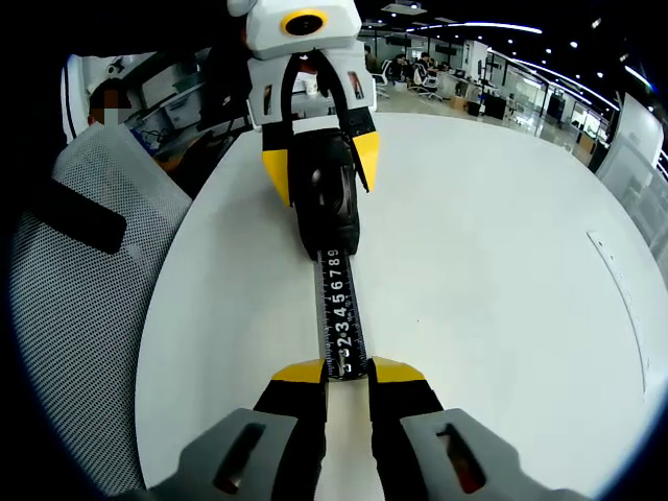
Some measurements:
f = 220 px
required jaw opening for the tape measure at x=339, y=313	2.3 cm
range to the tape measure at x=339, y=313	13.5 cm
